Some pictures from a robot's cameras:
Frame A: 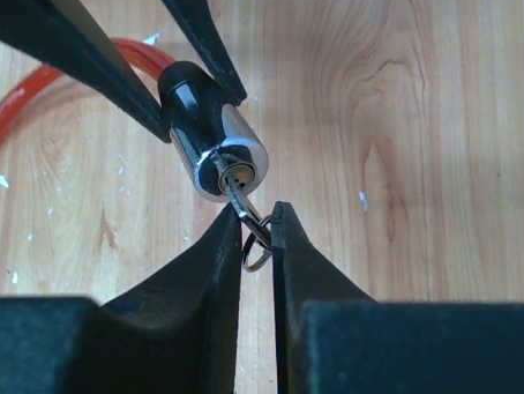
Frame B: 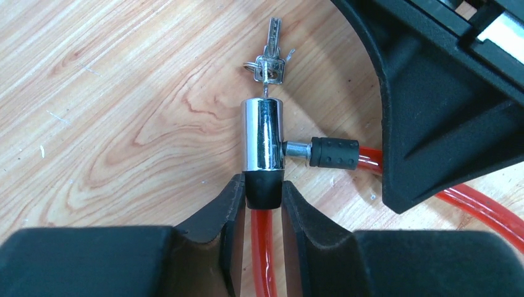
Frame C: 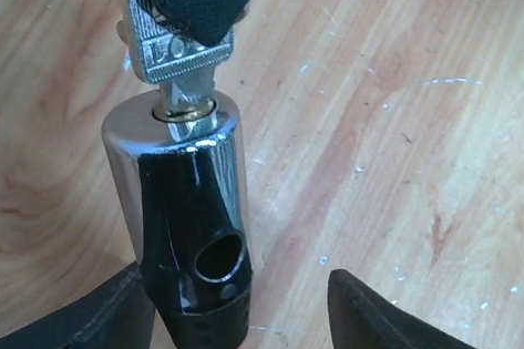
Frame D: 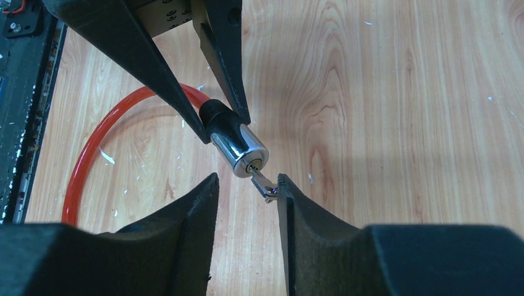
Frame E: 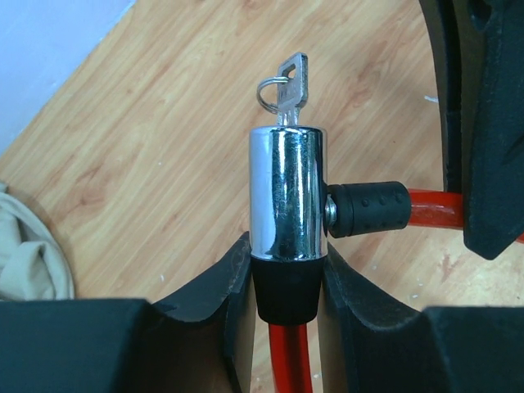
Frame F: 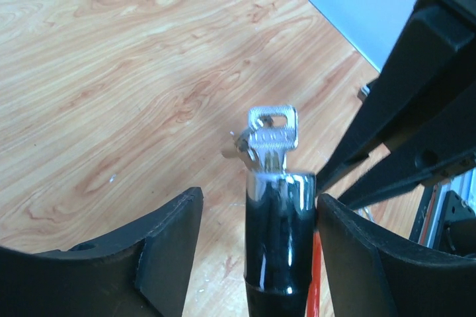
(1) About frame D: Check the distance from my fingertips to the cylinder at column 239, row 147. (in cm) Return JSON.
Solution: {"answer_cm": 2.0}
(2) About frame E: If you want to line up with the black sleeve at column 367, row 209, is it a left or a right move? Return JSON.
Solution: {"answer": "right"}
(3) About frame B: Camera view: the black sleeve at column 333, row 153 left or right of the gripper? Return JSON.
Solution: {"answer": "right"}
